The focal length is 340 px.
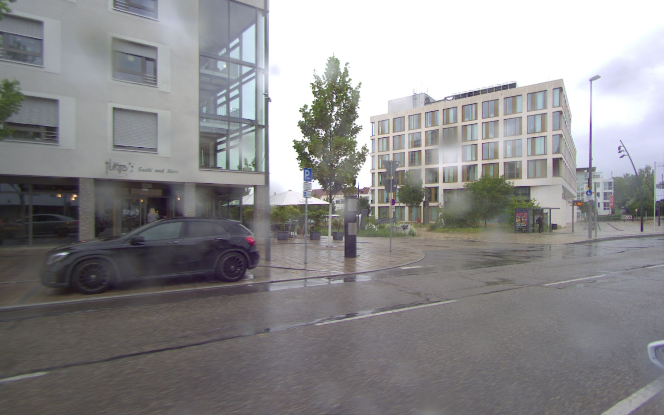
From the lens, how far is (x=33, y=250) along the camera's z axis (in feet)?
40.1

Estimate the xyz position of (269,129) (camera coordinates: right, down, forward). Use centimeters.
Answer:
(-203, -243, 1070)

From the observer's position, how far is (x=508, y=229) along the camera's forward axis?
3286 centimetres

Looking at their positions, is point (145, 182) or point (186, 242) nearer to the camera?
point (186, 242)

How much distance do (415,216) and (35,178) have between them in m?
55.8

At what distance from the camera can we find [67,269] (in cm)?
666

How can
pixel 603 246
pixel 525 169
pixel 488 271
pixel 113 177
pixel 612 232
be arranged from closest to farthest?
pixel 488 271
pixel 113 177
pixel 603 246
pixel 612 232
pixel 525 169

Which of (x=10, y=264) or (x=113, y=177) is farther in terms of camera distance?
(x=113, y=177)

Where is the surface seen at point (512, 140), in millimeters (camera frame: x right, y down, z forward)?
(27777, -10439, 53179)

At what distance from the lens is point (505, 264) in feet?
36.1

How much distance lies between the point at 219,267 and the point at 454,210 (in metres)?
37.1

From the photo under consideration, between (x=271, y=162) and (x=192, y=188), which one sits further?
(x=192, y=188)

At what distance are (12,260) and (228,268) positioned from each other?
718 cm

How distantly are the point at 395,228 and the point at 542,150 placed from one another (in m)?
33.2

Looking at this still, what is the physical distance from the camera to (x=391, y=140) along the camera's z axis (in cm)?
6580

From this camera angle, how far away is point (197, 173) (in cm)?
1697

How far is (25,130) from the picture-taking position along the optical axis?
13.9 m

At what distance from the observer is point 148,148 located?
1606 cm

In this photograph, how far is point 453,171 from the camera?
58625 mm

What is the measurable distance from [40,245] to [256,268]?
11.6 metres

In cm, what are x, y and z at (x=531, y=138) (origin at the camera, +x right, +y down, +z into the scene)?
(2981, -1046, 5154)

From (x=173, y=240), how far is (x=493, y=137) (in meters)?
56.6

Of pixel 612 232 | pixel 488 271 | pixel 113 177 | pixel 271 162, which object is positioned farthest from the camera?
pixel 612 232
